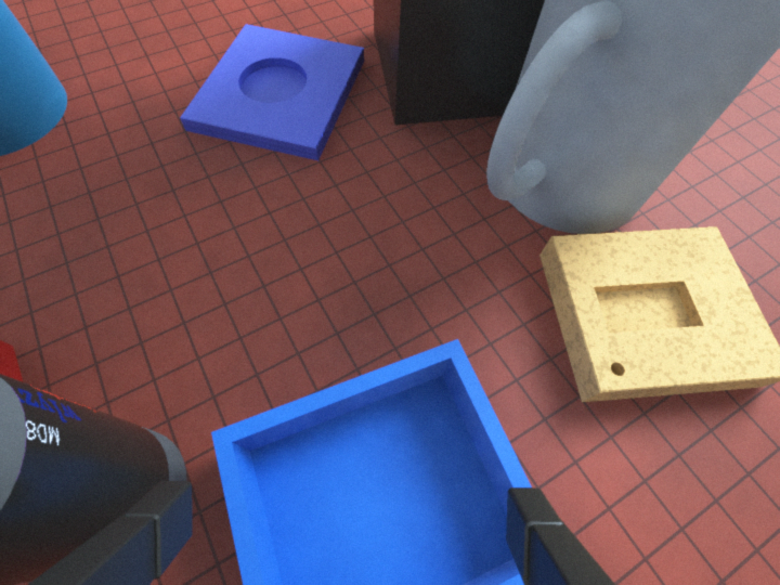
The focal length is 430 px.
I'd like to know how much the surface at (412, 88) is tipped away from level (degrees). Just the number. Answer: 90
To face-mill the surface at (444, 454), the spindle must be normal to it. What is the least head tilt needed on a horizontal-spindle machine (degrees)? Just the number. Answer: 90
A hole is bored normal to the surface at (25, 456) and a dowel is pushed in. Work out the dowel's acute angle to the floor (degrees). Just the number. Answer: 2
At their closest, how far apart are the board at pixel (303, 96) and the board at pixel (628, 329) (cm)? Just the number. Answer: 12.1
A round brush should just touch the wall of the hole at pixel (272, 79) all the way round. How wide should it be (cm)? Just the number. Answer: 3.7
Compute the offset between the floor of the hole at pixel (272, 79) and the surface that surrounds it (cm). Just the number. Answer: 0.5
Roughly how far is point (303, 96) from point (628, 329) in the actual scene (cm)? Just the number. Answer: 19.6
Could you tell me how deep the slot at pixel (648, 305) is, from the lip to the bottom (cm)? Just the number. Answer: 0.6
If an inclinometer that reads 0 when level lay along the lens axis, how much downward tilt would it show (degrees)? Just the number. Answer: 63
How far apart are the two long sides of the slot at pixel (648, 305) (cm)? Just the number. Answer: 2.0
